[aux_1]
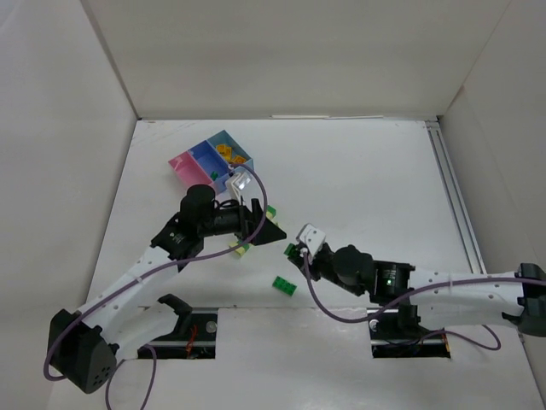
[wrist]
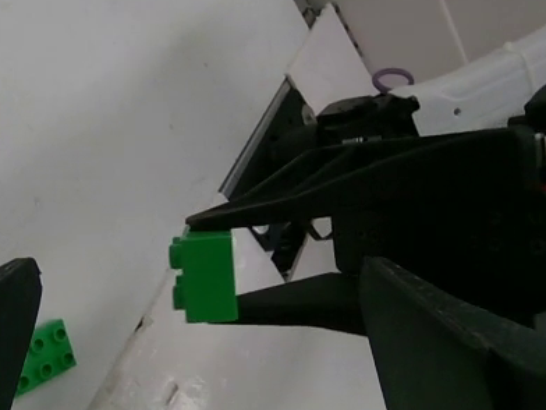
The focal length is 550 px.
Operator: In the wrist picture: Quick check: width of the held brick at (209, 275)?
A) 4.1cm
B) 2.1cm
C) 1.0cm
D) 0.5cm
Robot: B
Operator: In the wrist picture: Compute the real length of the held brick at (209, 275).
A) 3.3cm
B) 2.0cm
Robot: A
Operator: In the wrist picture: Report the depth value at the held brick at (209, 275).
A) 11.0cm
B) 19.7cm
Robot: B
